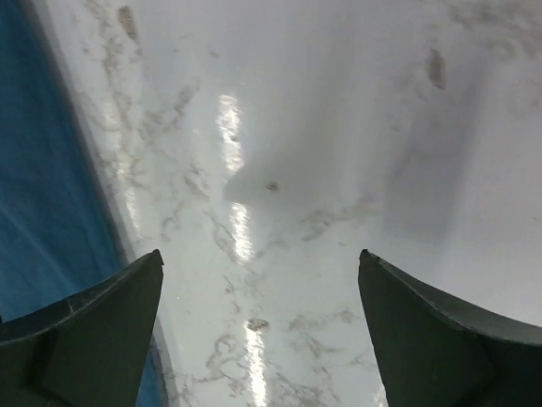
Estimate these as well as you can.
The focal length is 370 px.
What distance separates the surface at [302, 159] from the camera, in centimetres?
approx. 16.2cm
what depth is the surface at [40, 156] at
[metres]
approx. 0.194m
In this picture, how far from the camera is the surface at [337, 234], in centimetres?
approx. 17.1cm
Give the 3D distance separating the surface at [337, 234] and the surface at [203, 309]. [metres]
approx. 0.093m
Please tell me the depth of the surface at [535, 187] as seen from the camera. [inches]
approx. 5.6in
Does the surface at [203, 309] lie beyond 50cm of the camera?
no
